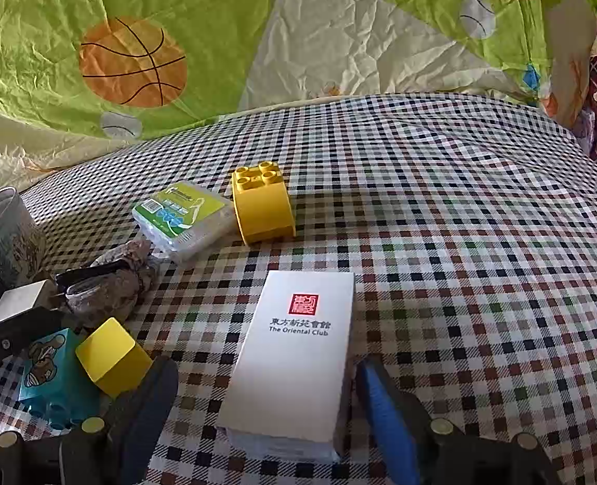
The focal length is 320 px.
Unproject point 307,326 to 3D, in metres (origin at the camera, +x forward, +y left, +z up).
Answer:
(0.120, -0.004, -0.032)

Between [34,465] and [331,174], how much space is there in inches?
10.48

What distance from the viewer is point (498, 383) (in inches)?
4.38

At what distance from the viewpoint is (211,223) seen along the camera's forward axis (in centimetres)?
19.4

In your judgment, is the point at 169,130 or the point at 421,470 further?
the point at 169,130

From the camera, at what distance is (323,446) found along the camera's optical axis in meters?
0.087

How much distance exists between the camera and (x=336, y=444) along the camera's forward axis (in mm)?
90

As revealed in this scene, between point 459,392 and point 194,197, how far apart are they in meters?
0.200

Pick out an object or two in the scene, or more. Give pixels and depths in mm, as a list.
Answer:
- teal bear brick (49, 372): 106 mm
- yellow sloped brick (111, 356): 119 mm

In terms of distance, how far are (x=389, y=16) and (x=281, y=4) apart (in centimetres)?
13.9

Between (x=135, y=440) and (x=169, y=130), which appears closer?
(x=135, y=440)

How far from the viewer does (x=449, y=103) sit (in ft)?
1.152

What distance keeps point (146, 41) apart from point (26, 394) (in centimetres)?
42.3

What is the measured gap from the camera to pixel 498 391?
10.8 cm

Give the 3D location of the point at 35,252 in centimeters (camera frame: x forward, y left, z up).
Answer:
(23.1, 25.1, -0.2)

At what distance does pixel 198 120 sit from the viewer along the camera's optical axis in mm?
435

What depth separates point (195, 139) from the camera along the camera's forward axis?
1.273 ft

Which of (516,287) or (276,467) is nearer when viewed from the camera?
(276,467)
